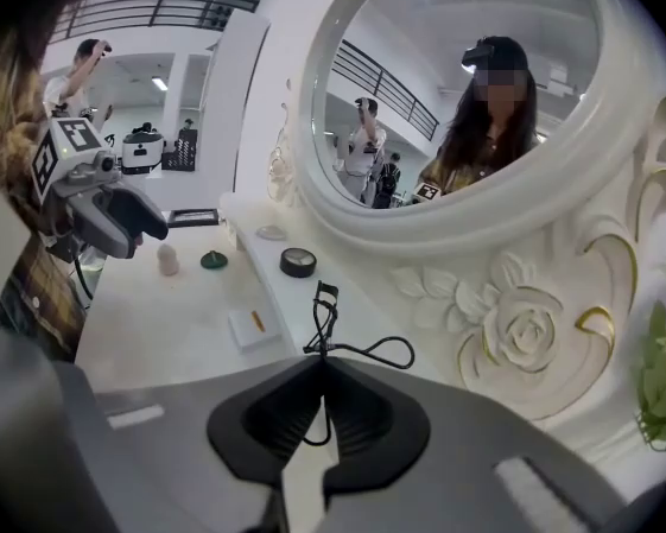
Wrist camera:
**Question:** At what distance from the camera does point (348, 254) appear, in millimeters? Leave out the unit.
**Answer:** 257

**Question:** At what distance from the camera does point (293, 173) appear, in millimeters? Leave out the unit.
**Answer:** 360

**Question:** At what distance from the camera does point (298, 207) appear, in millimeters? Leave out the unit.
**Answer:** 357

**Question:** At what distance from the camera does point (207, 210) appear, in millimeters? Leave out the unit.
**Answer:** 508

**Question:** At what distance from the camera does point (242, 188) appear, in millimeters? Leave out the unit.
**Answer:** 1109

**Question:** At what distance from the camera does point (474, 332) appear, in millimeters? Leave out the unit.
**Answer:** 126

